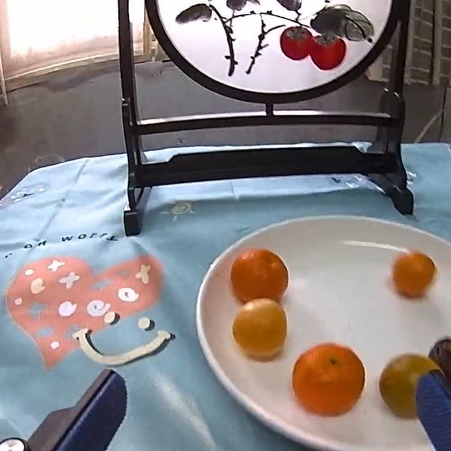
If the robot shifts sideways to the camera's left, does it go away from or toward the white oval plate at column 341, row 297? away from
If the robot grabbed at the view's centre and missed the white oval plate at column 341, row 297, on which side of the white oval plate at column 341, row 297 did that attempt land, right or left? left
